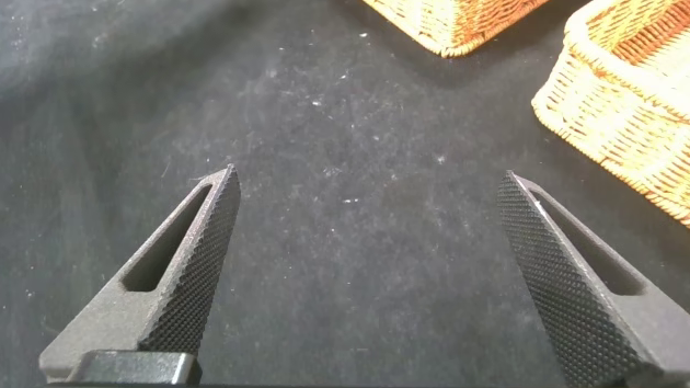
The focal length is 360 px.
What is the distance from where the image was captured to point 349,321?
21.5 cm

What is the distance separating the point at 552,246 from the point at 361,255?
0.15 metres

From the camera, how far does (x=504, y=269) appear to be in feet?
0.72

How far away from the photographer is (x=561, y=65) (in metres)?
0.24

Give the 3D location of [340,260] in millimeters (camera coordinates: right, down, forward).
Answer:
(-3, 44, 235)

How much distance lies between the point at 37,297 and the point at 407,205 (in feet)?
0.90

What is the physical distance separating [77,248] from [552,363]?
0.33m

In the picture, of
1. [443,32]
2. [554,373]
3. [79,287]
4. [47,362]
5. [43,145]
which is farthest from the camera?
[43,145]

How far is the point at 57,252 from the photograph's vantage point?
268 mm

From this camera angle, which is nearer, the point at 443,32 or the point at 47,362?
the point at 47,362

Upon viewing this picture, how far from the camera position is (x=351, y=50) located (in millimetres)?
329

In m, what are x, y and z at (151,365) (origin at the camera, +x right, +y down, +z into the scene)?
(-0.034, 0.030, 0.061)

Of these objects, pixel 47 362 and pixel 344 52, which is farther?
pixel 344 52

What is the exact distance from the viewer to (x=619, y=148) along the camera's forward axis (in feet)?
0.74

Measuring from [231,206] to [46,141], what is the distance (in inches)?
12.78

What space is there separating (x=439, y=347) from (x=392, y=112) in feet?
0.58

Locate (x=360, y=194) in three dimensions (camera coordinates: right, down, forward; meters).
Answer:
(0.011, 0.000, 0.257)

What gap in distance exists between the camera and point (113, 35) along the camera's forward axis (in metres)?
0.40

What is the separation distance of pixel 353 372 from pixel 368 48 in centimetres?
26.7

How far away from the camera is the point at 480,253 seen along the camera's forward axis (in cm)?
22.5

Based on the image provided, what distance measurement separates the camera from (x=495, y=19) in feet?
0.98

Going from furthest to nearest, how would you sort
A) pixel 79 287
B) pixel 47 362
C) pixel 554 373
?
1. pixel 79 287
2. pixel 554 373
3. pixel 47 362

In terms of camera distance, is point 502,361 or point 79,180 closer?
point 502,361
